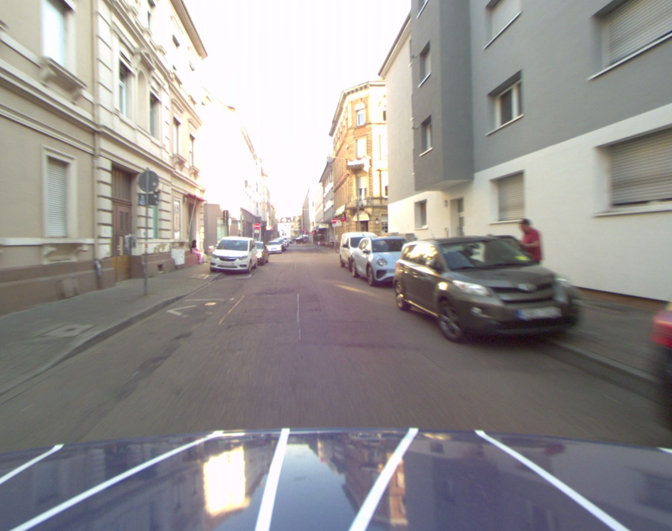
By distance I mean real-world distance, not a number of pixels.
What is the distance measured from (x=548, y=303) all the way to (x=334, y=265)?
17149 mm

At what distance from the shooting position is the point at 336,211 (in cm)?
5441

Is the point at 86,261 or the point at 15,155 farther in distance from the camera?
the point at 86,261

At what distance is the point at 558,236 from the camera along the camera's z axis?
9.33 m

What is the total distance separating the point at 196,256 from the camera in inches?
832

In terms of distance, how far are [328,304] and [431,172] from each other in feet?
23.3

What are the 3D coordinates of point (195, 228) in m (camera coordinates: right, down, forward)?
(-8.56, -2.24, 21.84)

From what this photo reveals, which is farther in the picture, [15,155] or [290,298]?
[290,298]

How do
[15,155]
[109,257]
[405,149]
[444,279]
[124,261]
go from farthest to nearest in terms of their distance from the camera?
[405,149]
[124,261]
[109,257]
[15,155]
[444,279]

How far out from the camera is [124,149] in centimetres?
1148

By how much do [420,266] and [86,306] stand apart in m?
7.54

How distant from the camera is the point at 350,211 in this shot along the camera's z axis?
38.3 meters

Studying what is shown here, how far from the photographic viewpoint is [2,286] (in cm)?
666

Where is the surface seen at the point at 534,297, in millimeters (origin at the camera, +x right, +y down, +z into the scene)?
(2528, 391, 5351)

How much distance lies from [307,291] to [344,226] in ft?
117

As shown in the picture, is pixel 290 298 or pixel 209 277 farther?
pixel 209 277

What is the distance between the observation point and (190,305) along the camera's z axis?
9604 mm

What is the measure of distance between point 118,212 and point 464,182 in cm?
1164

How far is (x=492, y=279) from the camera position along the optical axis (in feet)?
19.3

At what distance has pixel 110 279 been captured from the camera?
1058cm

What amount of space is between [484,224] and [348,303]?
5.66 metres

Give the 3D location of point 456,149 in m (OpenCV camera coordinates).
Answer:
(3.87, -3.82, 12.81)

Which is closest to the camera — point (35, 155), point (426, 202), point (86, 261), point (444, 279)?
point (444, 279)
